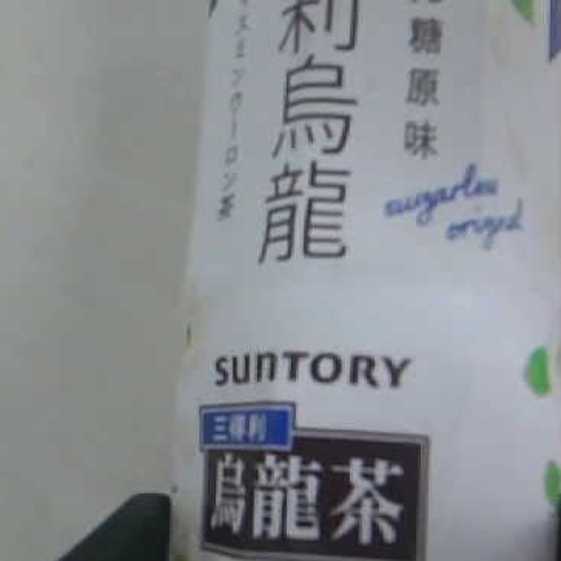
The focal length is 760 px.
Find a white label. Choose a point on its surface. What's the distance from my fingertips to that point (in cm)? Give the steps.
Where the fingertips would meet: pixel (361, 552), depth ~ 12.0 cm
White label: pixel (370, 309), depth ~ 9.3 cm
Ahead = object depth - fingertip depth = 9.3 - 12.0 = -2.7 cm
Right of the fingertips ~ 0.1 cm
Down from the fingertips ~ -3.7 cm
Total distance = sqrt(ahead**2 + right**2 + down**2) = sqrt((-2.7)**2 + 0.1**2 + (-3.7)**2) = 4.6 cm
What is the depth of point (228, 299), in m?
0.099
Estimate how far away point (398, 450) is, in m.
0.091
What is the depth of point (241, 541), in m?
0.092
